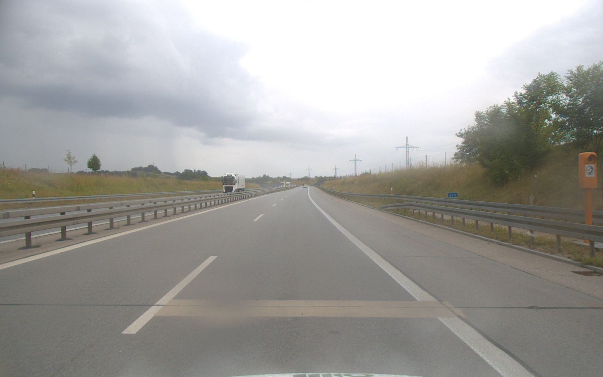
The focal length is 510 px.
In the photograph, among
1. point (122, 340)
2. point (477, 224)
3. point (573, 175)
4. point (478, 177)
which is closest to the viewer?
point (122, 340)

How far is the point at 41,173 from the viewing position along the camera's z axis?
5279 cm

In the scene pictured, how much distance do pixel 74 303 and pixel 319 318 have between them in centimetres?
322

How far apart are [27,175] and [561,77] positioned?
4615cm

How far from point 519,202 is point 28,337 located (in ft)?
67.2

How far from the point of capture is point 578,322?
19.4 ft

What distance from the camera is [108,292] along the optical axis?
23.6 feet

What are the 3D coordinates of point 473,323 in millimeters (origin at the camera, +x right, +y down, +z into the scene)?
(1930, 1523, 5872)

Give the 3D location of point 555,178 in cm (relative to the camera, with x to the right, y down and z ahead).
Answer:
(970, -25, 1978)

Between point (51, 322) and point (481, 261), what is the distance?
27.7 ft

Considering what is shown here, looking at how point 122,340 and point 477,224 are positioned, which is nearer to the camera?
point 122,340

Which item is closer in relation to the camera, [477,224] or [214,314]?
[214,314]

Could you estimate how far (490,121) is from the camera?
98.7 ft

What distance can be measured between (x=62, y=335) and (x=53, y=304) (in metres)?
1.57

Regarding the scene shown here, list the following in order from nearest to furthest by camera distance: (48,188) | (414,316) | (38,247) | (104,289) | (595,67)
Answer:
(414,316) → (104,289) → (38,247) → (595,67) → (48,188)

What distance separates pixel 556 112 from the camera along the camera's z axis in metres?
22.7

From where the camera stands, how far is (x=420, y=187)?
133 ft

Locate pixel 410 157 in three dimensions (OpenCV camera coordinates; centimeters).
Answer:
(977, -247, 4758)

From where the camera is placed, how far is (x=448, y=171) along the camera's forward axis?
1532 inches

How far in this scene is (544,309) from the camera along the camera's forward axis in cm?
651

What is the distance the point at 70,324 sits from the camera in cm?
558

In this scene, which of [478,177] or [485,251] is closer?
[485,251]

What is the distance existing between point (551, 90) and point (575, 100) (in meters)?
1.73
